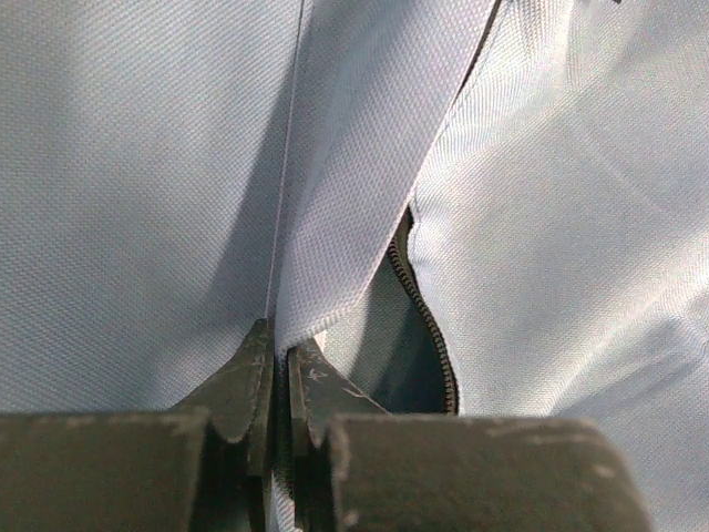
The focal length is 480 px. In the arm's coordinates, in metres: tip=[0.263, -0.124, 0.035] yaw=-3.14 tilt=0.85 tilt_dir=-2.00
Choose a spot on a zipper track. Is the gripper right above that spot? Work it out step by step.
Zipper track: pixel (403, 270)
Where the gripper would land: (283, 330)
Gap right in the image: about 0.039 m
Gap up in the image: about 0.018 m
Image right, in the arm's axes = (cos(yaw), sin(yaw)) = (cos(-3.14), sin(-3.14)) = (-1.000, -0.002)
Image up, in the arm's axes = (-sin(yaw), cos(yaw)) = (0.002, -1.000)
Move = gap right * image right + gap up * image up = 0.039 * (-1.000, -0.002) + 0.018 * (0.002, -1.000) = (-0.039, -0.018) m
Goal = tip + move = (0.263, -0.124) + (-0.039, -0.018) = (0.224, -0.142) m
Length of the move = sqrt((-0.039)^2 + (-0.018)^2) = 0.043 m
Lined up (within 0.02 m)? 0.043 >= 0.02, so no
